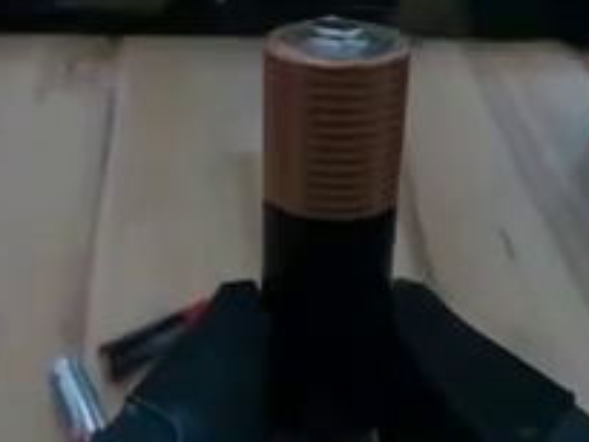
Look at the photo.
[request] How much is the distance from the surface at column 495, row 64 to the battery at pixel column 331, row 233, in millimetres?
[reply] ~498mm.
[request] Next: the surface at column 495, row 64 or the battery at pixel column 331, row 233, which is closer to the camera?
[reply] The battery at pixel column 331, row 233.
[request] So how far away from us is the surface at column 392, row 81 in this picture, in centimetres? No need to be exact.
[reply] ~9cm.
